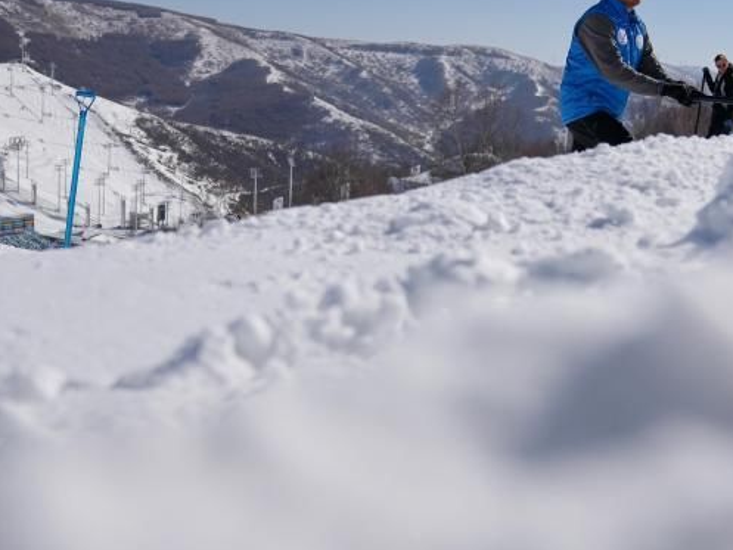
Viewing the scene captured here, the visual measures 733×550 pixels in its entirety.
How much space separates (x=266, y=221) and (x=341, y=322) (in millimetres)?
1256

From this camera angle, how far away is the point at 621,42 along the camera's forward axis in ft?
15.2

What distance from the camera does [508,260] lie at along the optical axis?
6.87 feet

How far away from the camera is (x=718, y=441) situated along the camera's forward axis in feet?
4.33

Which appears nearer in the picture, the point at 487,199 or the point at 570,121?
the point at 487,199

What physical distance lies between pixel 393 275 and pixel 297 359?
45 cm

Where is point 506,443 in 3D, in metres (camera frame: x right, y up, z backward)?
(0.25, -0.30, -1.42)

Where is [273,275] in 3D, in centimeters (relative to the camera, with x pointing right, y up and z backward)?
(-26, 0, -232)

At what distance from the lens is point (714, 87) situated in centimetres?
1111

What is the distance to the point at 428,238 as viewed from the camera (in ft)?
8.34

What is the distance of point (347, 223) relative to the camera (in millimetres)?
2818

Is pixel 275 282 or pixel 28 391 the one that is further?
pixel 275 282

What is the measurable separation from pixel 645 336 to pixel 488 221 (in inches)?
46.0

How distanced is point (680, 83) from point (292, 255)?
302 centimetres

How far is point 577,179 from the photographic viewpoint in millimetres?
3196

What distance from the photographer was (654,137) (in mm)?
3931

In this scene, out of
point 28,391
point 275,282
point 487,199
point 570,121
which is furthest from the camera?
point 570,121

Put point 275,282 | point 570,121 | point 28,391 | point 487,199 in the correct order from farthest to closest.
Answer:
point 570,121, point 487,199, point 275,282, point 28,391

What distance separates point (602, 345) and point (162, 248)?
1.63 m

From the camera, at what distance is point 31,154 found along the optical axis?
273ft

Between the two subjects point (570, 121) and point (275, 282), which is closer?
point (275, 282)

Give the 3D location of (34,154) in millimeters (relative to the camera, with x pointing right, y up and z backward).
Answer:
(-32634, 12214, -83516)

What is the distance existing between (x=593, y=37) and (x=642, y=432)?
3.60 m
